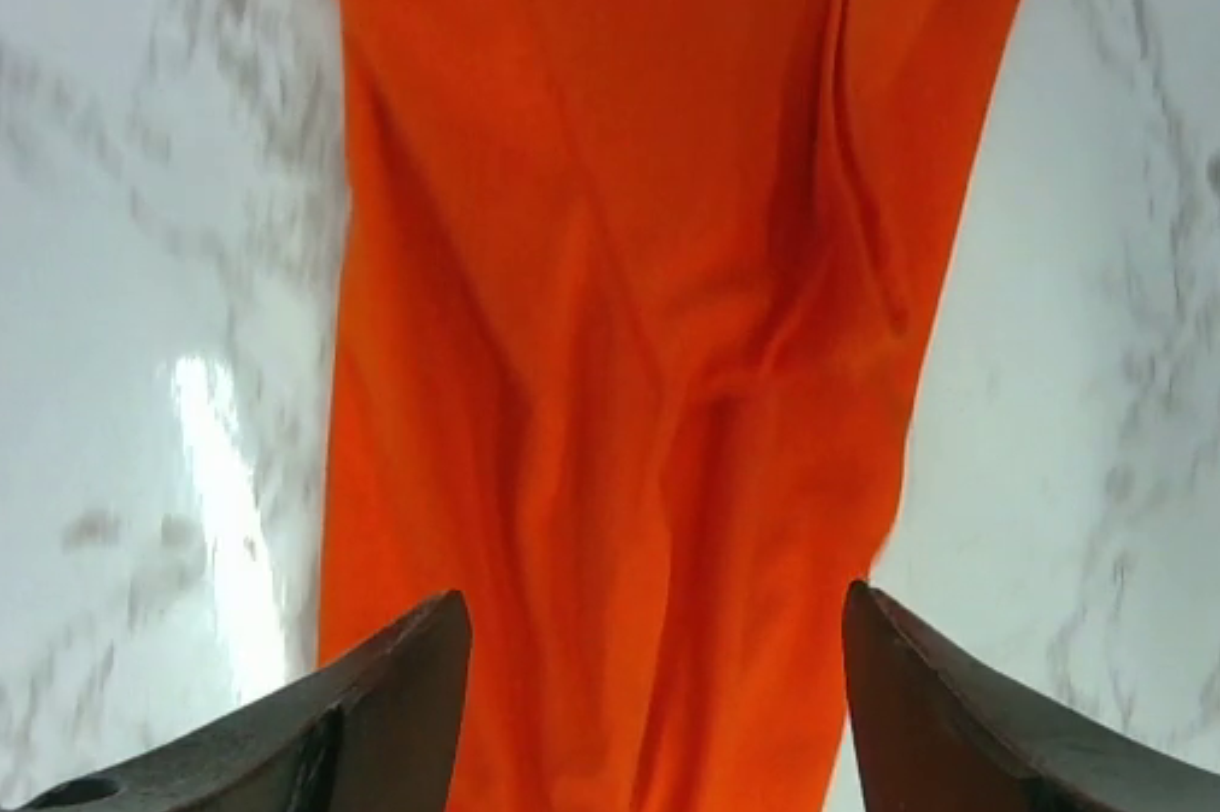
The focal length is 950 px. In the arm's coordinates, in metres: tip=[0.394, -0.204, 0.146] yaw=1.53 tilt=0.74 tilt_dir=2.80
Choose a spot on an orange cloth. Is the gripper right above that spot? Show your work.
Orange cloth: at (661, 150)
Spot straight below the gripper: (551, 496)
Offset right in the image ≈ 0.032 m
Offset up in the image ≈ 0.090 m
Image right, in the arm's axes = (cos(yaw), sin(yaw)) = (cos(1.53), sin(1.53)) = (0.041, 0.999)
Image up, in the arm's axes = (-sin(yaw), cos(yaw)) = (-0.999, 0.041)
Move = offset right × image right + offset up × image up = 0.032 × (0.041, 0.999) + 0.090 × (-0.999, 0.041) = (-0.089, 0.036) m
Goal = tip + move = (0.394, -0.204) + (-0.089, 0.036) = (0.305, -0.168) m
Distance to move = √((-0.089)² + 0.036²) = 0.096 m
Lined up (within 0.02 m)? 0.096 ≥ 0.02, so no
